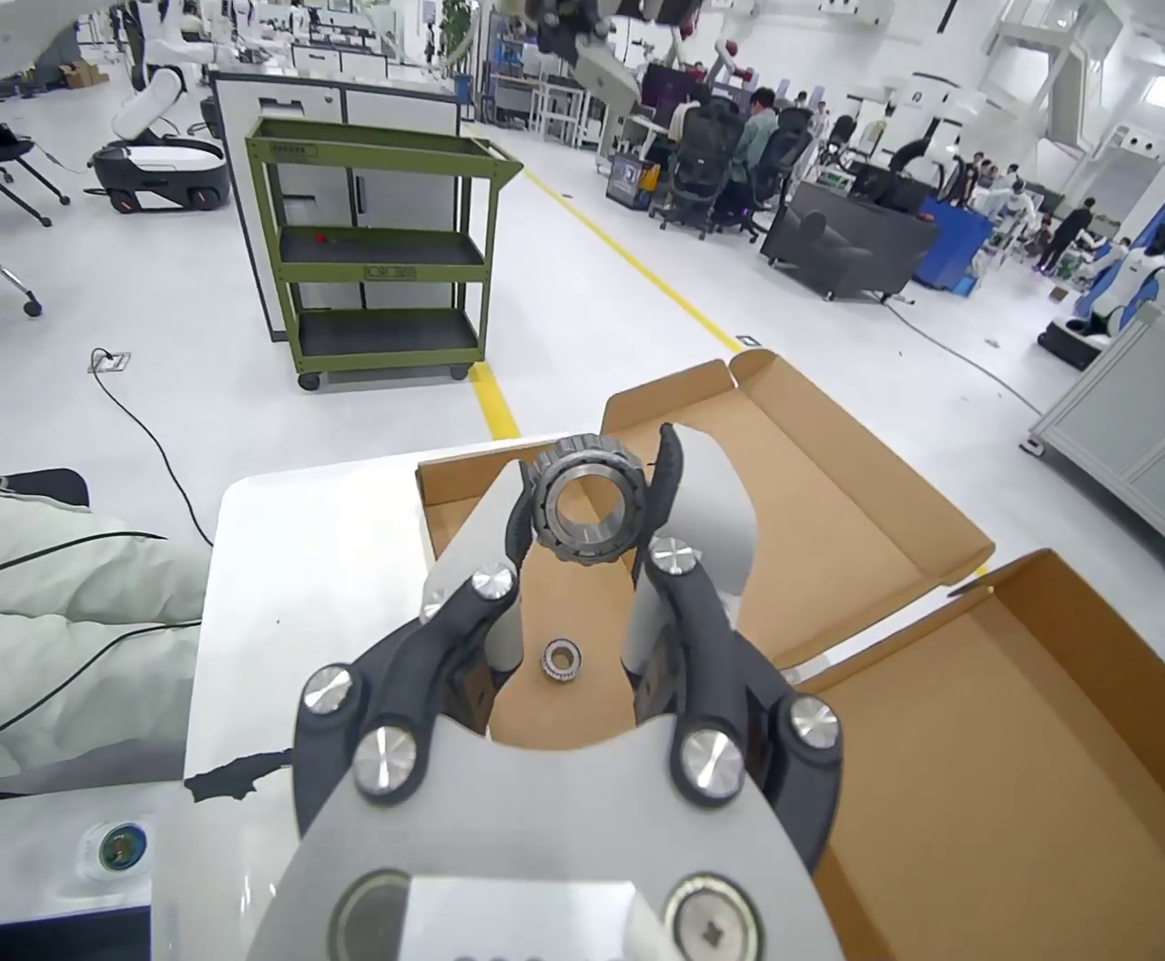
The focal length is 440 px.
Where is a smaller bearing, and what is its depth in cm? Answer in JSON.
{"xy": [563, 657], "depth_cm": 41.3}
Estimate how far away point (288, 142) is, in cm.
97.6
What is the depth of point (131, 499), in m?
1.074
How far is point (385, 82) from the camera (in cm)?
124.2
